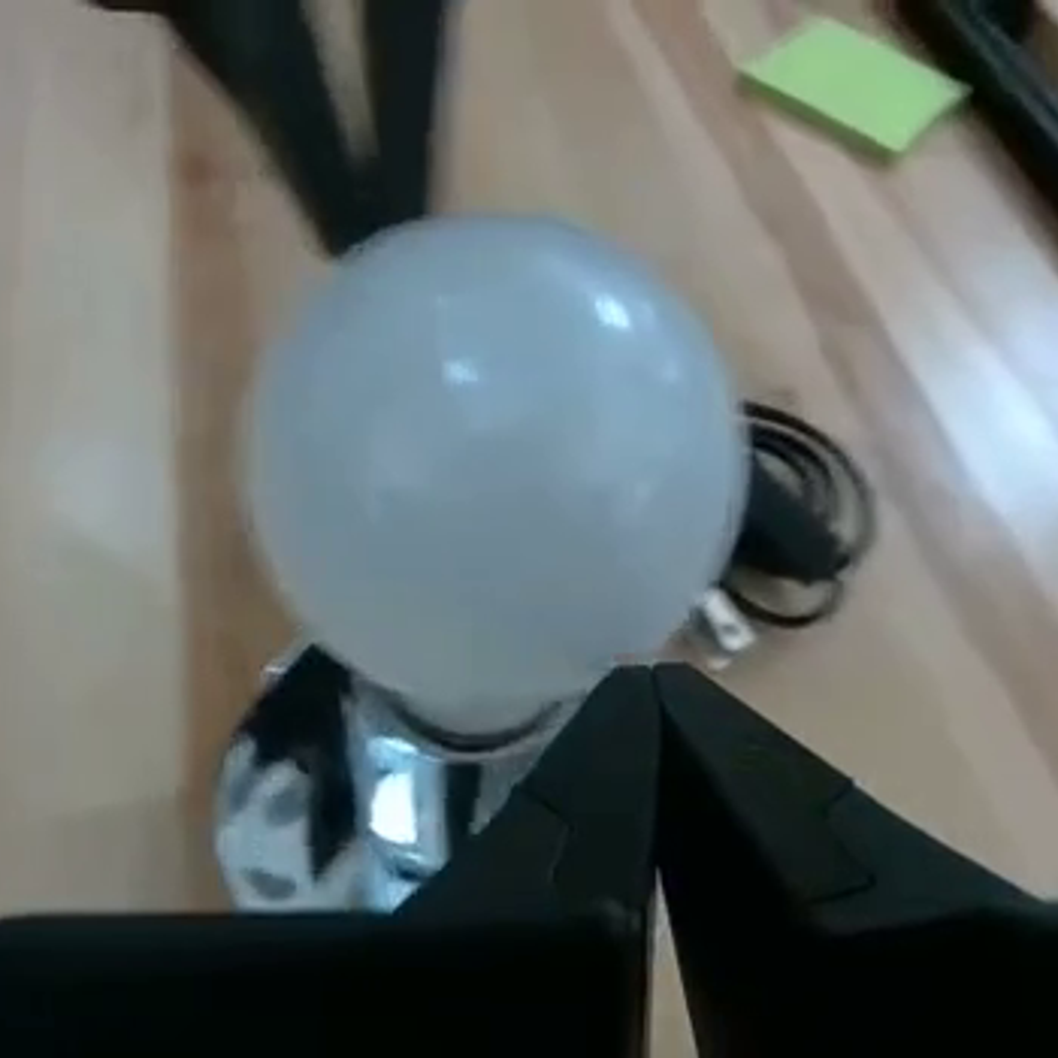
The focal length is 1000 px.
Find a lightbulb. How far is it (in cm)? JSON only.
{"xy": [497, 485], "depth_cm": 11.4}
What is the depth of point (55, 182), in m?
0.316
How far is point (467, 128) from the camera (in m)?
0.366
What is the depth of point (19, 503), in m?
0.248
